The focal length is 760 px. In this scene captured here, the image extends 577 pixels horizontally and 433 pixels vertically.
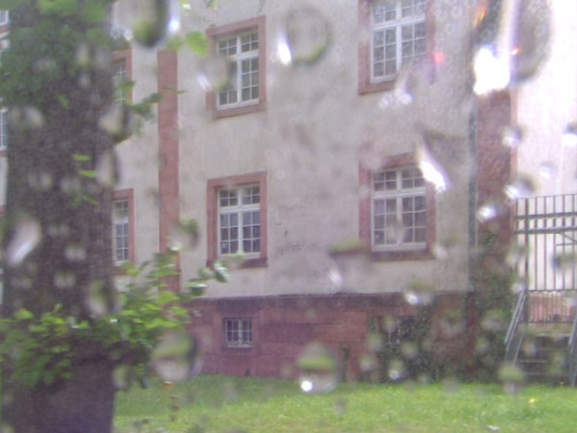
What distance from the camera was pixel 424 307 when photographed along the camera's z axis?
14.9 meters

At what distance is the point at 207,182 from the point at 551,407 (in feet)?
33.7

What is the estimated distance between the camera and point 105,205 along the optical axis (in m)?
3.12

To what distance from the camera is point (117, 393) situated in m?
3.10

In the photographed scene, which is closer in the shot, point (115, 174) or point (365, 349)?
point (115, 174)

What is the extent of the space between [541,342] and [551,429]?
21.7 feet

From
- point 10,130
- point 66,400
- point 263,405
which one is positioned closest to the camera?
point 66,400

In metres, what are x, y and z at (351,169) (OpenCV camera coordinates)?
(1.28, -0.91, 16.08)

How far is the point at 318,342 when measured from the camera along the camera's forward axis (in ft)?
52.2

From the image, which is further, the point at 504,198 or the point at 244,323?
the point at 244,323

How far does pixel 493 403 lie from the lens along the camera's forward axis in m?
9.79

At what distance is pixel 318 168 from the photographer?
53.9 feet

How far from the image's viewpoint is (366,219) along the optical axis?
15.8 m

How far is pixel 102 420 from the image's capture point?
3.01 metres

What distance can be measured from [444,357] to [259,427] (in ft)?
24.3

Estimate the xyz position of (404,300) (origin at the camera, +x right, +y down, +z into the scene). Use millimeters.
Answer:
(2289, 1613, 15188)

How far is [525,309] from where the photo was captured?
46.8 ft

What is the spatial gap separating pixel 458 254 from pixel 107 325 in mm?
12538

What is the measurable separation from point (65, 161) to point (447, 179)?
12743mm

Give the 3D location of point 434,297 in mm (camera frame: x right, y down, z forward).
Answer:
(2808, 1518, 14847)

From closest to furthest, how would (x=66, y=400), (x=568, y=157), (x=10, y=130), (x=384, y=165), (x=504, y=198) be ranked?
(x=66, y=400) → (x=10, y=130) → (x=504, y=198) → (x=384, y=165) → (x=568, y=157)

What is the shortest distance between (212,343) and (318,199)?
400cm
